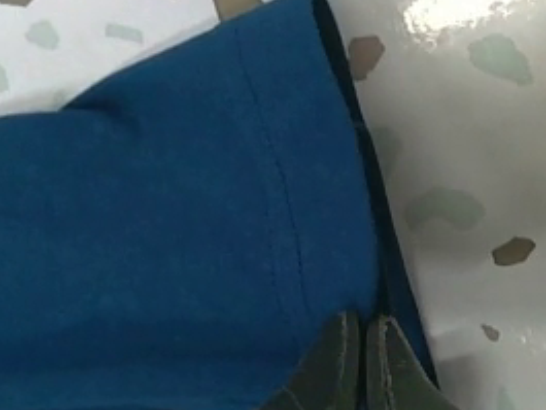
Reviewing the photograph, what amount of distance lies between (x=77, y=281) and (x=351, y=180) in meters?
0.080

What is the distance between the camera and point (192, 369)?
0.201 meters

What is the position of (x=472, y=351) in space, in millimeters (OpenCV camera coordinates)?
(50, 36, 196)

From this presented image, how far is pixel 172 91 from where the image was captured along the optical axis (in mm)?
204

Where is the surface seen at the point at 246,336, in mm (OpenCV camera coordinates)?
(-6, 31, 194)

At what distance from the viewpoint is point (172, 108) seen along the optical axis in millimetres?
204

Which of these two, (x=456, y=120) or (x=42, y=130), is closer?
(x=456, y=120)

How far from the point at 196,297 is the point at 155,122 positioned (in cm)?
4.5

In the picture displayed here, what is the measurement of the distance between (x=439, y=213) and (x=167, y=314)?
72mm

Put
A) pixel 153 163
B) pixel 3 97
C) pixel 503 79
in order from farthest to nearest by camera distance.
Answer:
pixel 3 97
pixel 153 163
pixel 503 79

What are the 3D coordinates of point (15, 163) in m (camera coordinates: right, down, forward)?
(-0.067, -0.011, 0.223)

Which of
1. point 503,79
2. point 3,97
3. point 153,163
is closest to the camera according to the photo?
point 503,79

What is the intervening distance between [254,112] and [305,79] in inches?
0.59

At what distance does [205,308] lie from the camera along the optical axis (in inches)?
7.88

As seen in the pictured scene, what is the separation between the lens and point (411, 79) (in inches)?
7.41

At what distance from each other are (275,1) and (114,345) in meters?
0.095

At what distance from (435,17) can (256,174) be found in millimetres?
55

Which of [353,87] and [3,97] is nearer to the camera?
[353,87]

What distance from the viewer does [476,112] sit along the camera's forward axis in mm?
184

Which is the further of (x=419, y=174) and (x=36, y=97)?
(x=36, y=97)

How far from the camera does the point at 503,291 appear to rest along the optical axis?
19.0 cm

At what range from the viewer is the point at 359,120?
190 millimetres

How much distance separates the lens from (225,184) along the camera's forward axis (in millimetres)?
198
